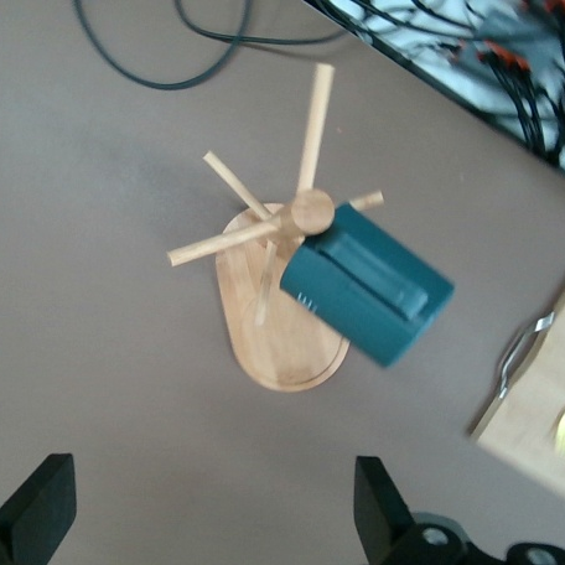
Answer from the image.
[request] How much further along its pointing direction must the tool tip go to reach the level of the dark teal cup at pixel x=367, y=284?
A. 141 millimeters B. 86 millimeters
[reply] A. 141 millimeters
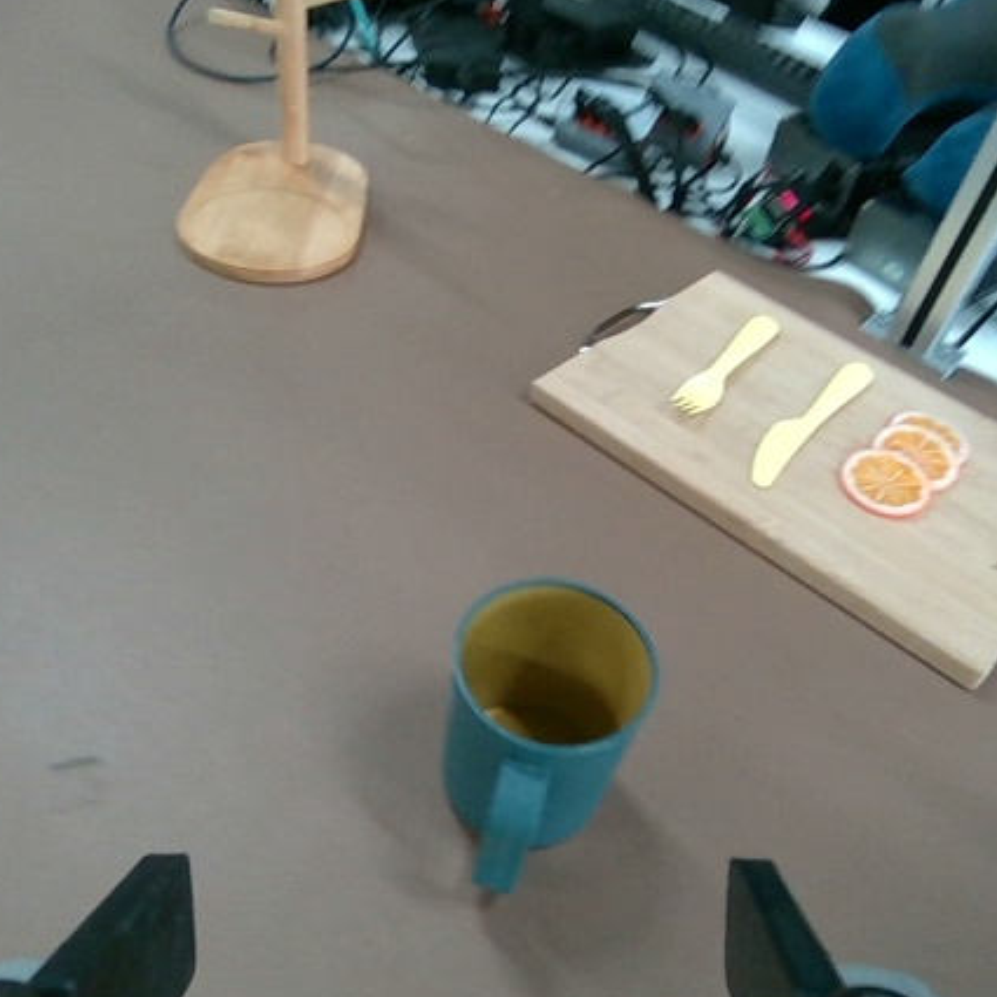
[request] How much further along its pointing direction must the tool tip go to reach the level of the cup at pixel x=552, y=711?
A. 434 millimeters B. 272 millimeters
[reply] B. 272 millimeters
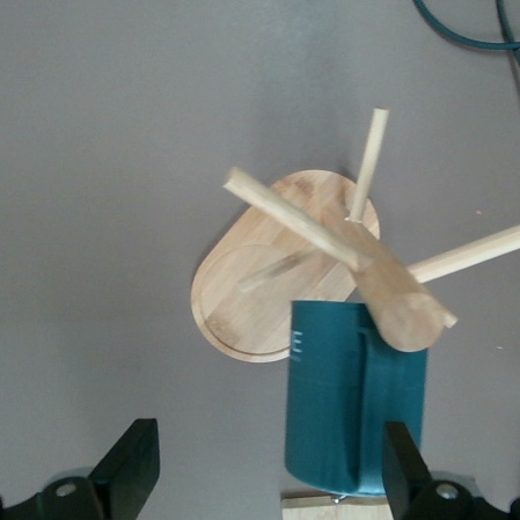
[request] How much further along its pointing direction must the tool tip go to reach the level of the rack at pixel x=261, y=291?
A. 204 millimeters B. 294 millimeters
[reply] B. 294 millimeters
